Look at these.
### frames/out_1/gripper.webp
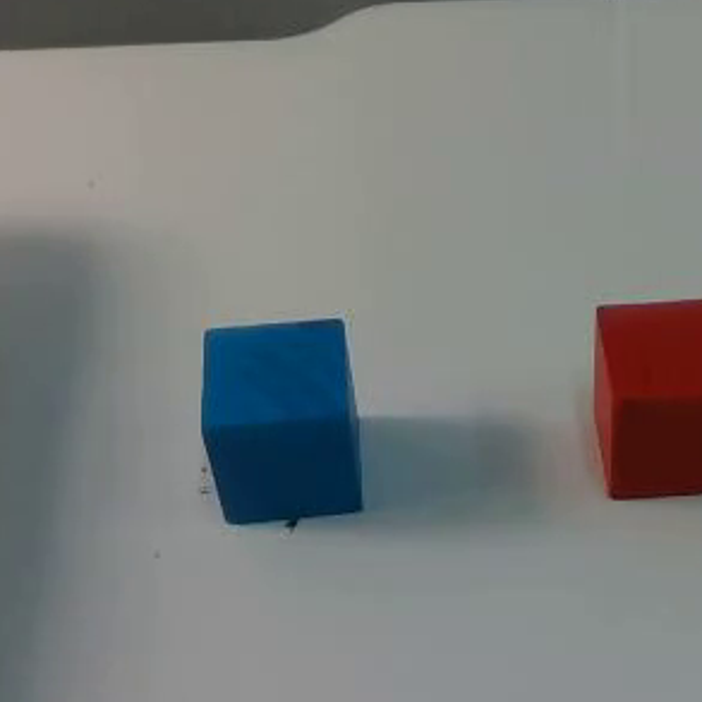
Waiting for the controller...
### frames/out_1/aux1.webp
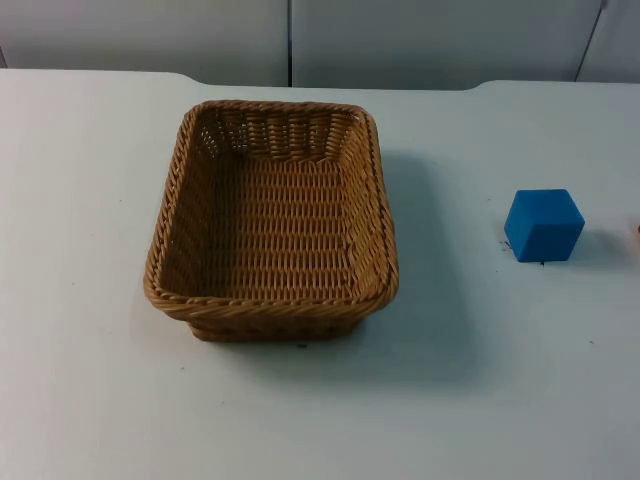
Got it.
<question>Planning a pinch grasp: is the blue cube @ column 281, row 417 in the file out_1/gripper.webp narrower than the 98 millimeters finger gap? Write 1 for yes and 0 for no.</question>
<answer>1</answer>
